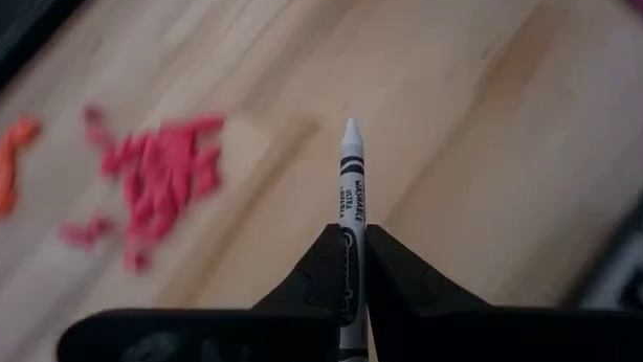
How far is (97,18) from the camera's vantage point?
0.332 m

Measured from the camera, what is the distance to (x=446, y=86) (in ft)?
0.694

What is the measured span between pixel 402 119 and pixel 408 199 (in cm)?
5.2

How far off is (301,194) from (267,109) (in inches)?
2.77

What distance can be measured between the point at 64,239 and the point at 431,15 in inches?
12.29

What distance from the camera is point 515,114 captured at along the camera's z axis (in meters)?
0.194

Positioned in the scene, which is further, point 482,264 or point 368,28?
point 368,28

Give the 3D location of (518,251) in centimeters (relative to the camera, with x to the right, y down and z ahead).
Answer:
(10.1, 3.6, 17.1)

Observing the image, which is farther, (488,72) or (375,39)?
(375,39)

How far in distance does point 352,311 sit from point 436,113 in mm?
156

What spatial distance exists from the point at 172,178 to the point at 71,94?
16.4 cm

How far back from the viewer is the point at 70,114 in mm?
297

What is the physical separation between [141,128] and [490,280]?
0.872ft

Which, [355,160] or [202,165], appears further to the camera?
[202,165]

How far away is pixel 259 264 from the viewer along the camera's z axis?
20.6cm

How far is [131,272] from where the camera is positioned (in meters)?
0.228

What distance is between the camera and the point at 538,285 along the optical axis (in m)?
0.165

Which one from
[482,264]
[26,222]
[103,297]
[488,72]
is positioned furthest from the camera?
[26,222]

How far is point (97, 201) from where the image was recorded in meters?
0.256

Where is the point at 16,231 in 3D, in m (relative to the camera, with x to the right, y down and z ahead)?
(-0.244, 0.041, 0.269)

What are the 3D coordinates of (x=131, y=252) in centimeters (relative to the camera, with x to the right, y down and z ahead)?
(-12.6, 4.7, 22.2)

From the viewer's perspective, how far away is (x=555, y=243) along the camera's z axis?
0.168m

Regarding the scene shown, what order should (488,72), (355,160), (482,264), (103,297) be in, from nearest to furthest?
(355,160) → (482,264) → (488,72) → (103,297)
